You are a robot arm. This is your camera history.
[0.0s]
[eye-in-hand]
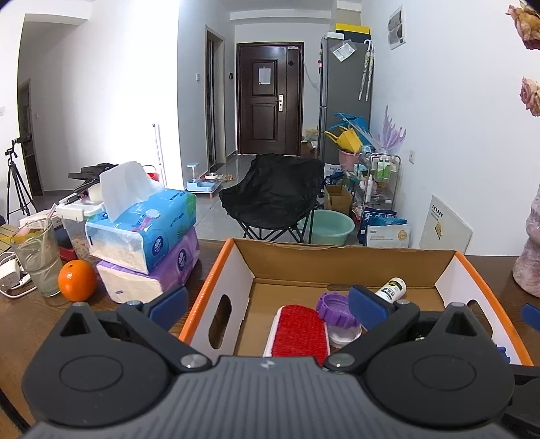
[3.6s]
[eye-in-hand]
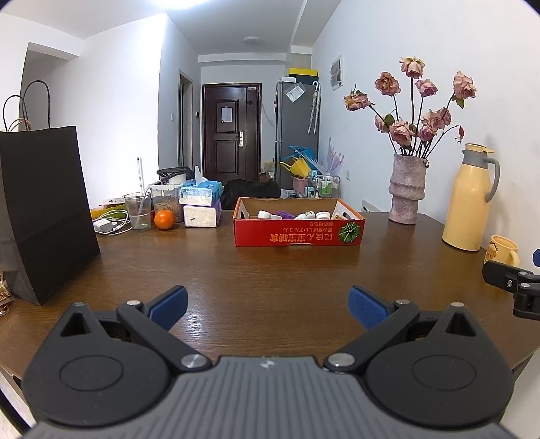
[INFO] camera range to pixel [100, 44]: 6.9 ft
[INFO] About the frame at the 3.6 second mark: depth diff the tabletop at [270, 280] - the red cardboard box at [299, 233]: -0.4 ft
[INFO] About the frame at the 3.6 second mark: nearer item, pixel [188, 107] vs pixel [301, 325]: pixel [301, 325]
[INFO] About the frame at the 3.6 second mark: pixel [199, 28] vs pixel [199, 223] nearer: pixel [199, 223]
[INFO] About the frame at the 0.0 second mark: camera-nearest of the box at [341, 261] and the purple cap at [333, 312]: the purple cap
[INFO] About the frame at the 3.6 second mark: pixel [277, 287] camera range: 1.5 ft
